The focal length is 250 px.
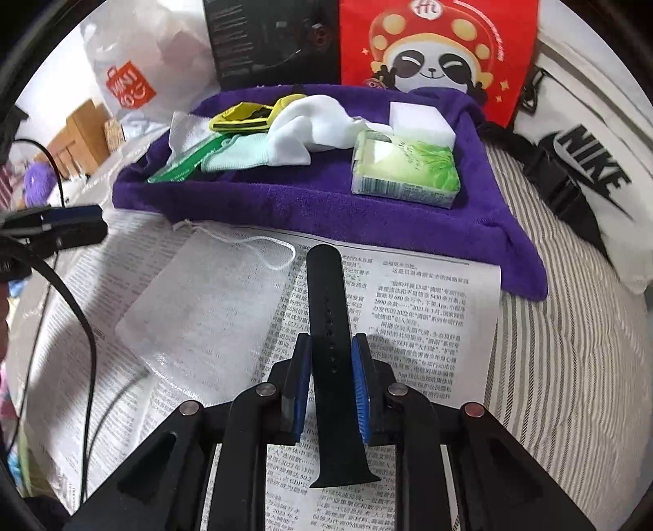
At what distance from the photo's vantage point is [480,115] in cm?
19.9

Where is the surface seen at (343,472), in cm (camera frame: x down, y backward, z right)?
(8.5, -8.5, 0.5)

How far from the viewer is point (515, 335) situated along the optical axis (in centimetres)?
11.9

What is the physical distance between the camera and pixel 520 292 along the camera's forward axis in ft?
0.423

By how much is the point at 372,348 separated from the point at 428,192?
0.108 metres

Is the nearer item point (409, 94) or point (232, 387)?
point (232, 387)

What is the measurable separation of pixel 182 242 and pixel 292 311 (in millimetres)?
104

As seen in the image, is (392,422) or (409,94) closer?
(392,422)

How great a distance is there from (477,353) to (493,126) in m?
0.278

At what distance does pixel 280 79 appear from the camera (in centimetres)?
27.4

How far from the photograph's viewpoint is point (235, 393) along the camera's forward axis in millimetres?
110

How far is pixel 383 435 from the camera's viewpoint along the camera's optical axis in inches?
2.51

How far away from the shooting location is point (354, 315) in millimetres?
129

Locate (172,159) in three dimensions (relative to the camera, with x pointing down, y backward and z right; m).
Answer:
(-0.127, -0.207, -0.172)

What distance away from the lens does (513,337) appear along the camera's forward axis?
11.9 cm

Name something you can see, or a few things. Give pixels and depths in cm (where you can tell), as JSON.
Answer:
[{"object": "black watch strap", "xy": [327, 294], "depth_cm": 13.3}, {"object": "newspaper", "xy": [429, 311], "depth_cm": 12.7}, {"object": "mesh pouch", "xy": [212, 311]}, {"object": "purple towel", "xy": [286, 204], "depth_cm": 13.5}]

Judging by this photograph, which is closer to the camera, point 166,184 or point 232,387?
point 232,387

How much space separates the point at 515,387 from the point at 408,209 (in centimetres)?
11.8
